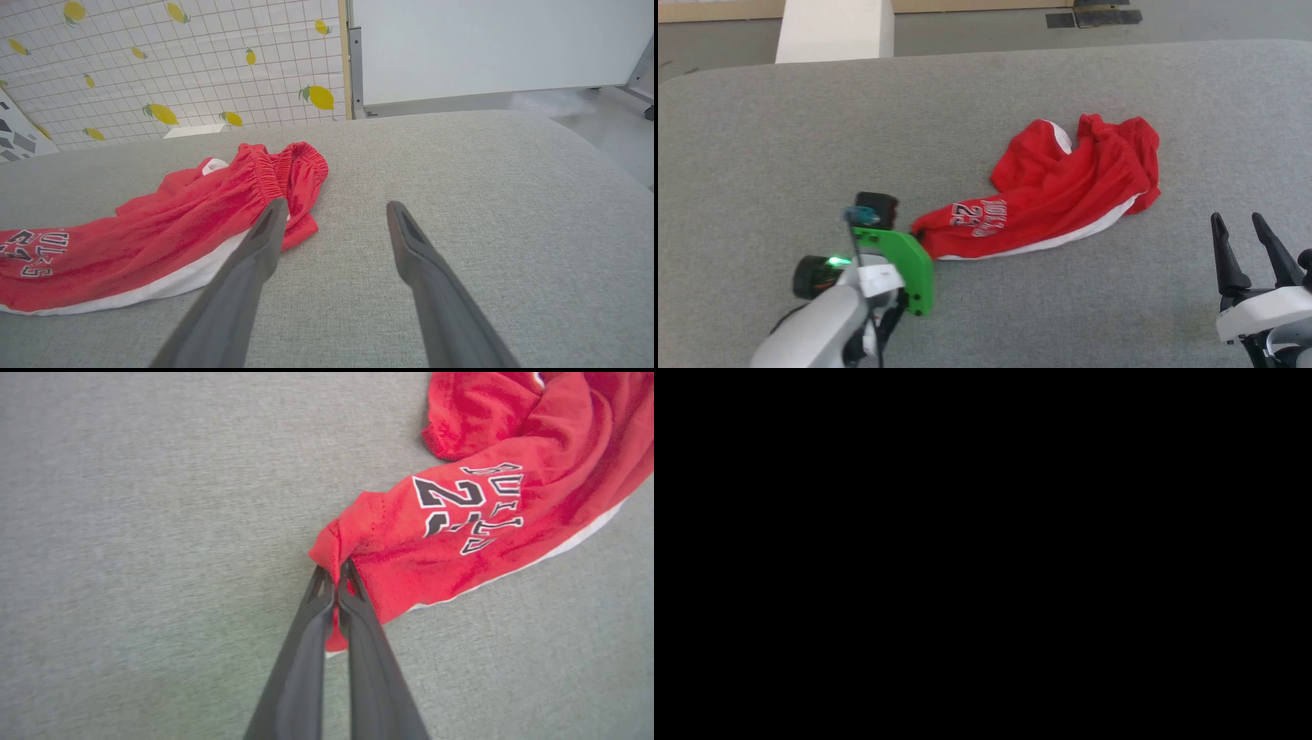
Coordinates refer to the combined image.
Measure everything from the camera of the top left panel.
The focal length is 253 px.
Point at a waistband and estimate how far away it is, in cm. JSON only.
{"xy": [266, 173], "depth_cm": 24.0}
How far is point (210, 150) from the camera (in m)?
0.37
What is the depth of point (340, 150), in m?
0.33
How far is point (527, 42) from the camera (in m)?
0.89
